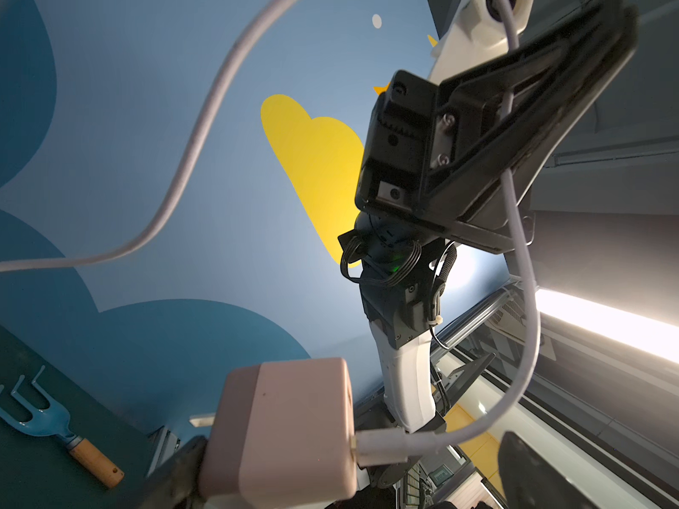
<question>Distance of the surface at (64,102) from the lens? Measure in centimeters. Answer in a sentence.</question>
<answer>Measured from the camera, the surface at (64,102) is 46 centimeters away.</answer>
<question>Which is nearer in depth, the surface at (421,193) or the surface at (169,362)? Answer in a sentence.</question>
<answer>Looking at the surface at (421,193) and the surface at (169,362), the camera sits closer to the surface at (421,193).</answer>
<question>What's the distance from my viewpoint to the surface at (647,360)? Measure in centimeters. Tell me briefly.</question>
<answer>The surface at (647,360) is at a depth of 47 centimeters.</answer>
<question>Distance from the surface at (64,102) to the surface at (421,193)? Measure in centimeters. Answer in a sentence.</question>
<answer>As the crow flies, the surface at (421,193) to the surface at (64,102) is 57 centimeters.</answer>
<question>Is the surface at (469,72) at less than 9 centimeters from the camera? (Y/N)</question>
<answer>N</answer>
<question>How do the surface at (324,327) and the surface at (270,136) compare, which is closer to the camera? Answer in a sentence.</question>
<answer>Of the surface at (270,136) and the surface at (324,327), the one nearer the lens is the surface at (270,136).</answer>
